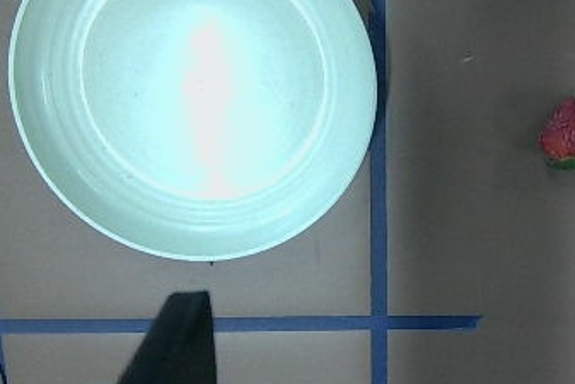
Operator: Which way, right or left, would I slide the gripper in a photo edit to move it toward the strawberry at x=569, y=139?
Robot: Right
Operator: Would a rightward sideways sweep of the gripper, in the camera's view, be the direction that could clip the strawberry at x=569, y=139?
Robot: Yes
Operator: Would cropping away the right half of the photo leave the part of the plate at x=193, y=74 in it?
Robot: Yes
